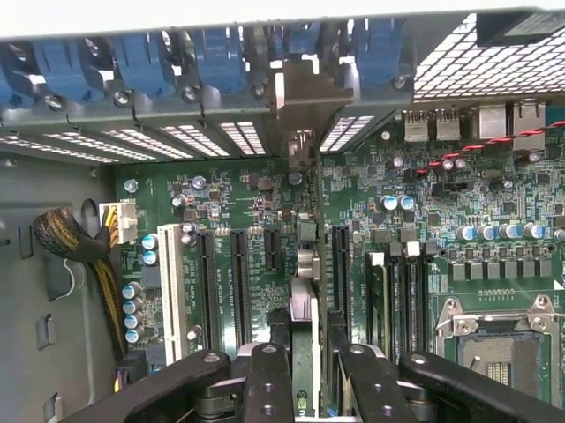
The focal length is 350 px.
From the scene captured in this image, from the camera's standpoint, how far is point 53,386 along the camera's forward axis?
160 millimetres

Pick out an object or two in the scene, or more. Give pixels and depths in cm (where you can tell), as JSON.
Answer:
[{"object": "blue latches", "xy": [142, 61], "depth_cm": 8.7}, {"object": "gpu", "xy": [305, 352]}, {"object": "CPU socket", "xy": [500, 343], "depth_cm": 21.0}]

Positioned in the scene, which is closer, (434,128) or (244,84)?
(244,84)

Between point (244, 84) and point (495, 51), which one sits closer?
point (244, 84)

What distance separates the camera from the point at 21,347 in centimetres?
14.2

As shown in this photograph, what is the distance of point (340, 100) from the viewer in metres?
0.102

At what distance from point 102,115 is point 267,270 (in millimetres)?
132

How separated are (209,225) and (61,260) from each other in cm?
7.9

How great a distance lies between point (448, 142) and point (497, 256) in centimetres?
7.5

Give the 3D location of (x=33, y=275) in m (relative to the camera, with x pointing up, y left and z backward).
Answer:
(-0.026, 0.109, -0.151)

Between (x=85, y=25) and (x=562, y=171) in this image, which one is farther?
(x=562, y=171)

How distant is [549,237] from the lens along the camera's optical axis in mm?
209

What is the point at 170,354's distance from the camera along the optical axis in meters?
0.202

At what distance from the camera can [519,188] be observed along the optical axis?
0.682 ft

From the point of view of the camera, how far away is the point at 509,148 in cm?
18.1

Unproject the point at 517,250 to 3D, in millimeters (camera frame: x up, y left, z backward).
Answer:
(-21, -143, -208)

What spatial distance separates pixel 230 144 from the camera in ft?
0.527

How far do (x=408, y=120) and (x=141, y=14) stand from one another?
0.534 ft
